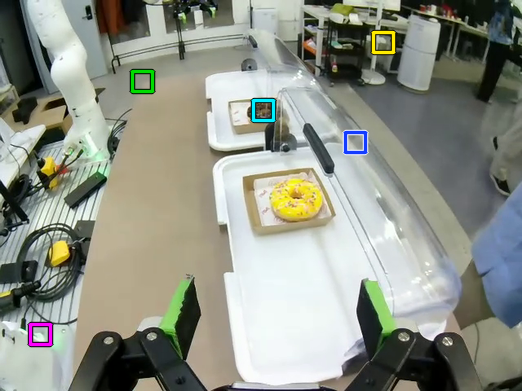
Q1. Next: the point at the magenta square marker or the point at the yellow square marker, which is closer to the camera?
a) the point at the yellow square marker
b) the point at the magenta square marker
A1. b

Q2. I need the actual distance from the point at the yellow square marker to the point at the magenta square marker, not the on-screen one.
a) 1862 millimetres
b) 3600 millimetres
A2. b

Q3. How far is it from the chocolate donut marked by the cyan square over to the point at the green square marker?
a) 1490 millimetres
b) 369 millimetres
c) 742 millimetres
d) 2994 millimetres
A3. d

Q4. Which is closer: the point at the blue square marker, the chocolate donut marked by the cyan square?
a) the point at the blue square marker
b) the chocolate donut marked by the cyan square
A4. a

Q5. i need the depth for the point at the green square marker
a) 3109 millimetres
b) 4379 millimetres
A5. a

